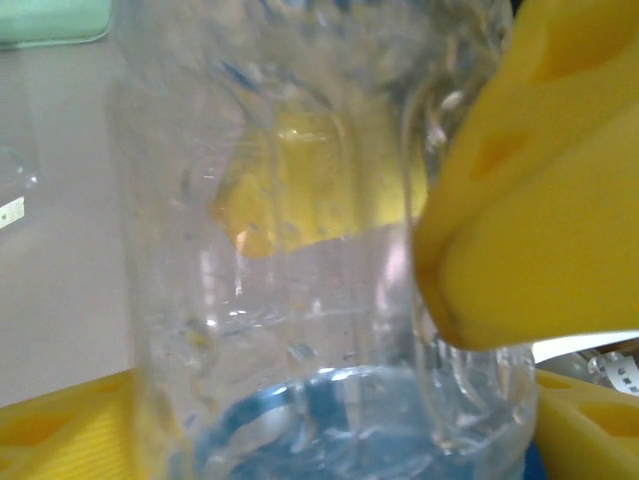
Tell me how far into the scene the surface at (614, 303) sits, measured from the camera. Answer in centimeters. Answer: That's 3.7cm.
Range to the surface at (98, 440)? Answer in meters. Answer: Somewhere near 0.069m.
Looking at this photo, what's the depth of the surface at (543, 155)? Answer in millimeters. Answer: It's roughly 35mm from the lens.
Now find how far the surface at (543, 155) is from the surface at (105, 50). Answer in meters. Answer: roughly 0.707m
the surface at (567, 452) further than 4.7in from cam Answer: no
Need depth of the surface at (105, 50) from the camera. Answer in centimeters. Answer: Somewhere near 58.7cm.
